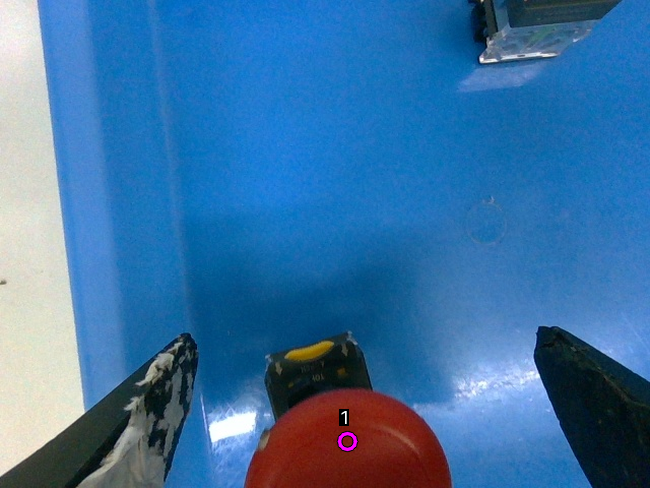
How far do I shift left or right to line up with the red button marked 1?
7 mm left.
